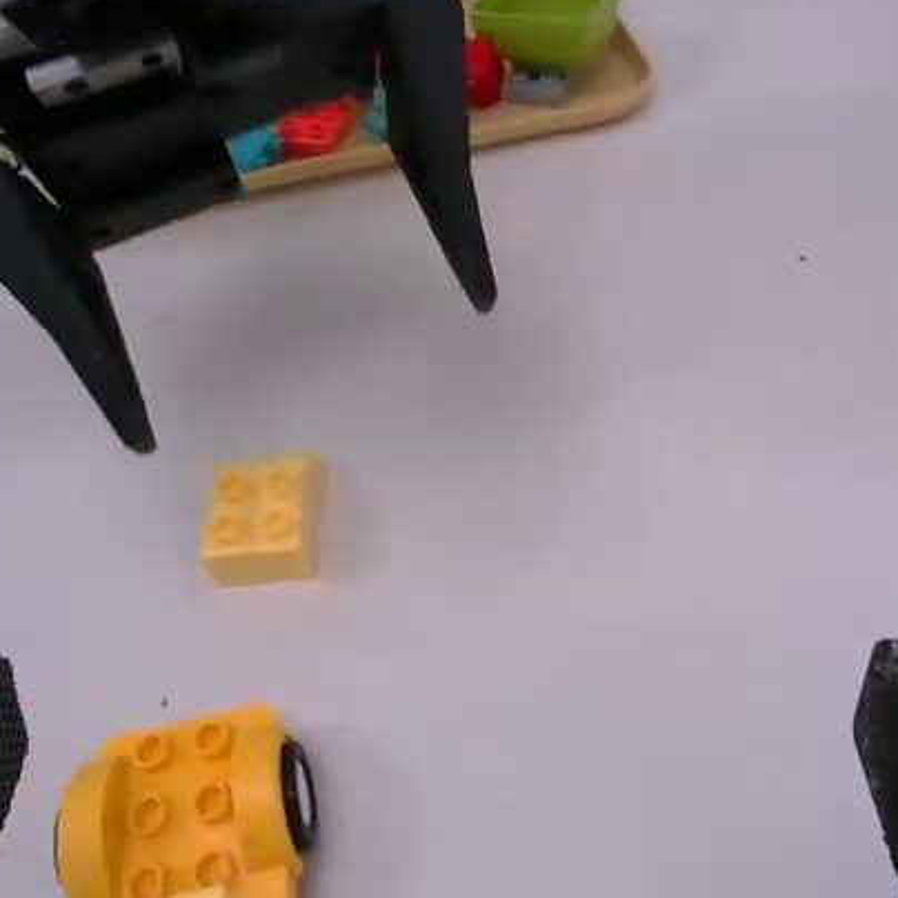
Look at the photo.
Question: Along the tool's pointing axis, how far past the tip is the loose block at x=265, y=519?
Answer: around 15.6 cm

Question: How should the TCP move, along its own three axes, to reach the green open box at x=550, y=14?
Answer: right 6.1 cm, up 4.4 cm, forward 42.5 cm

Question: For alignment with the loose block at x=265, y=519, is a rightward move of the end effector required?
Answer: no

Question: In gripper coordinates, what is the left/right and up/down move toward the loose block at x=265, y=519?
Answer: left 5.3 cm, down 8.7 cm

